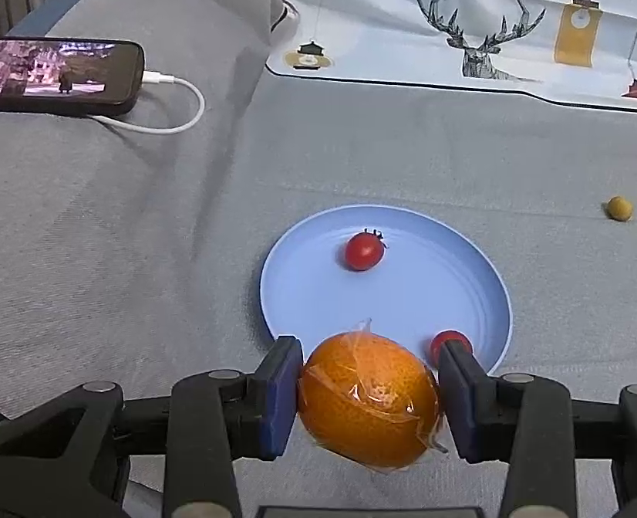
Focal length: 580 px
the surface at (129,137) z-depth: 36.6 cm.
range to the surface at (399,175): 58.6 cm.
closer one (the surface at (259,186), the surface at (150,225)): The surface at (150,225).
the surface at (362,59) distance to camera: 73.5 cm.
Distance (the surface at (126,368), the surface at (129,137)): 15.3 cm.
